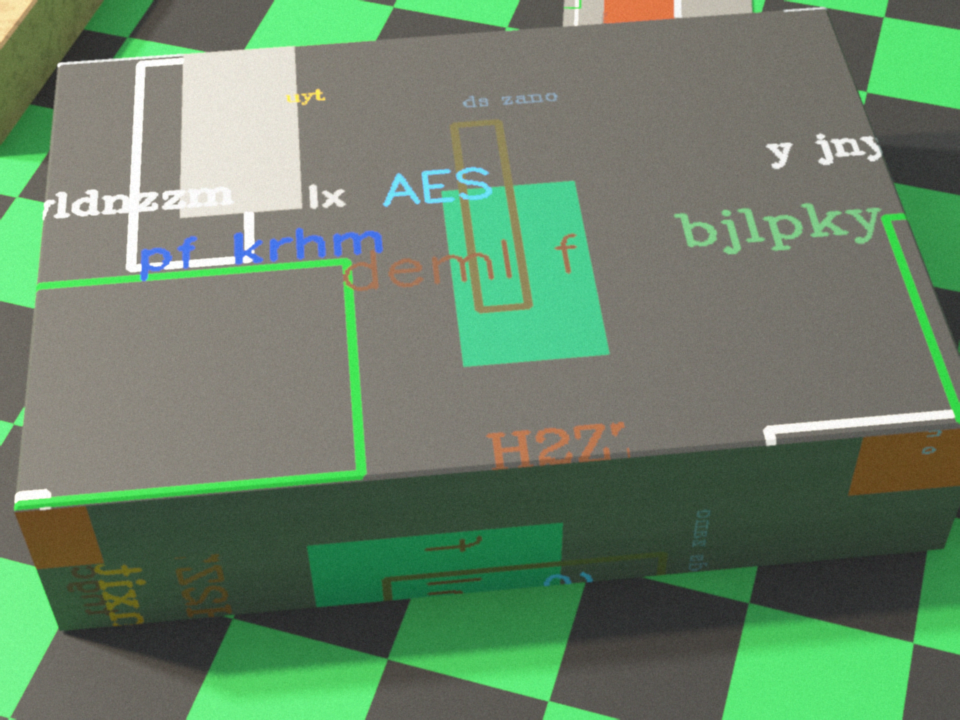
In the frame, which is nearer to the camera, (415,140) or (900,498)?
(900,498)

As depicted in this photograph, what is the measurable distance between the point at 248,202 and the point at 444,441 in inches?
3.17

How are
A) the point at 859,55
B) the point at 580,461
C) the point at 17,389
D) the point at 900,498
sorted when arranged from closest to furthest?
1. the point at 580,461
2. the point at 900,498
3. the point at 17,389
4. the point at 859,55

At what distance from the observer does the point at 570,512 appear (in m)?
0.333

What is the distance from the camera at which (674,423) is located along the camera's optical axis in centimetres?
32.6

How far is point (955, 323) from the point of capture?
401mm

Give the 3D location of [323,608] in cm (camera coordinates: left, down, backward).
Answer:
(3.3, 5.2, -35.0)

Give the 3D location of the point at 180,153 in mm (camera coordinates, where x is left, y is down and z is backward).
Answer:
(68, -47, -378)

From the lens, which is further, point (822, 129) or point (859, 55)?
point (859, 55)

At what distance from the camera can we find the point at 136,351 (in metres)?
0.339

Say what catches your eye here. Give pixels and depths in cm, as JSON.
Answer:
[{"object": "box", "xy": [474, 321], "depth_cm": 34.4}]

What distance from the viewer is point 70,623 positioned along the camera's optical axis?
1.132 feet

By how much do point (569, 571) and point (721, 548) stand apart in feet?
0.105

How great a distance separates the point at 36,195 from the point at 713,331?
19.1 centimetres

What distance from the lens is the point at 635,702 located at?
1.100 ft

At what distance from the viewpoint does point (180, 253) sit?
0.358 meters

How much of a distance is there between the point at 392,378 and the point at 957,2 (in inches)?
9.46

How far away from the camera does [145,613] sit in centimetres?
34.5
